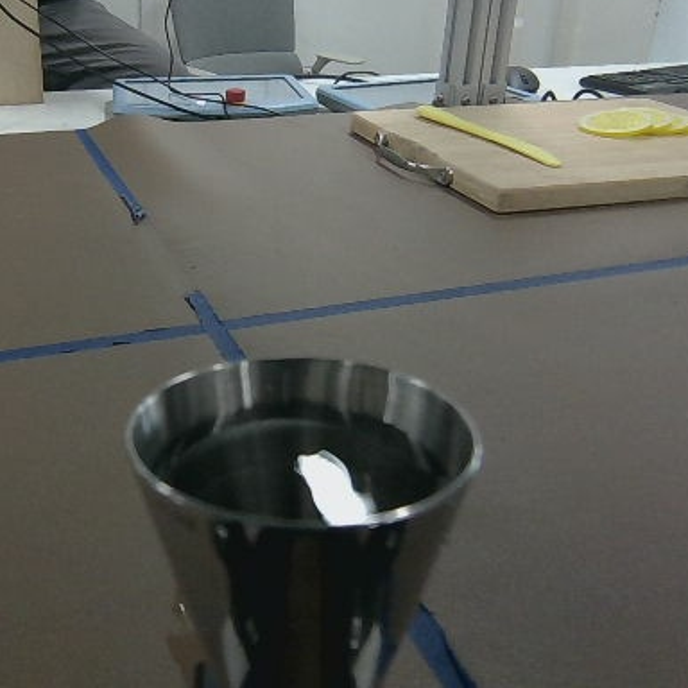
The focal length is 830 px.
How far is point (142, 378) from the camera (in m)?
0.359
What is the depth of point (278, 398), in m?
0.201
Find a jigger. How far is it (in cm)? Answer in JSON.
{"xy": [305, 481], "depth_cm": 19.4}
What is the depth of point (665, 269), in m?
0.479
